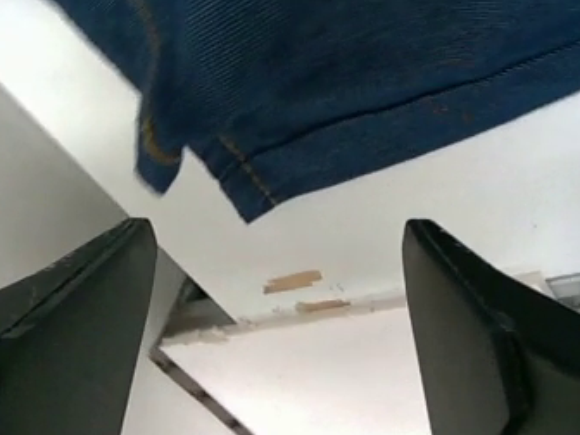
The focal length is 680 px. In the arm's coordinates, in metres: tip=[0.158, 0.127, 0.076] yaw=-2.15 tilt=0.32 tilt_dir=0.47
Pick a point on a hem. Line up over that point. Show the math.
Hem: at (258, 178)
Going straight down, the gripper lands at: (341, 73)
Offset right in the picture ≈ -0.028 m
Offset up in the picture ≈ -0.047 m
Picture right, in the arm's axes = (cos(yaw), sin(yaw)) = (cos(-2.15), sin(-2.15)) = (-0.547, -0.837)
Picture up, in the arm's axes = (-sin(yaw), cos(yaw)) = (0.837, -0.547)
Move = offset right * picture right + offset up * picture up = -0.028 * (-0.547, -0.837) + (-0.047) * (0.837, -0.547) = (-0.024, 0.049) m
Target = tip + move = (0.158, 0.127) + (-0.024, 0.049) = (0.134, 0.176) m
Length of the move = sqrt((-0.024)^2 + 0.049^2) = 0.055 m
Already lined up (within 0.02 m)? 0.055 >= 0.02, so no
